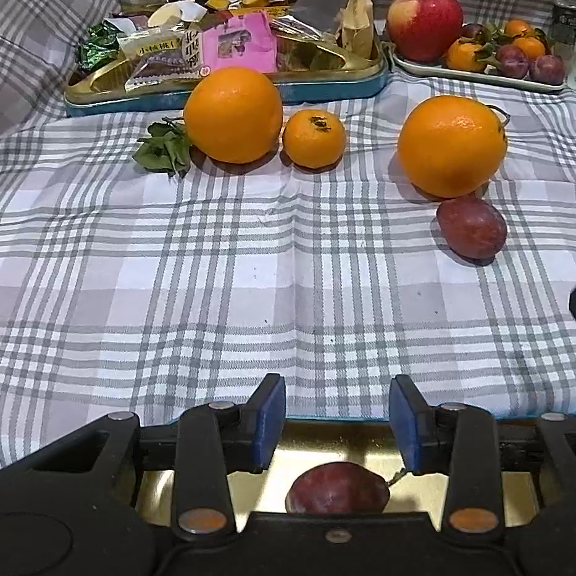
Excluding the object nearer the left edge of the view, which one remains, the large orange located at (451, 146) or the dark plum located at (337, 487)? the large orange
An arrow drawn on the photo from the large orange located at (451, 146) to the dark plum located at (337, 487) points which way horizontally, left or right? left
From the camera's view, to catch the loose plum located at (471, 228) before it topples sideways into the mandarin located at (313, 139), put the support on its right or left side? left
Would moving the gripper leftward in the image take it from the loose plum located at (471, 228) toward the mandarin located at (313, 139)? yes
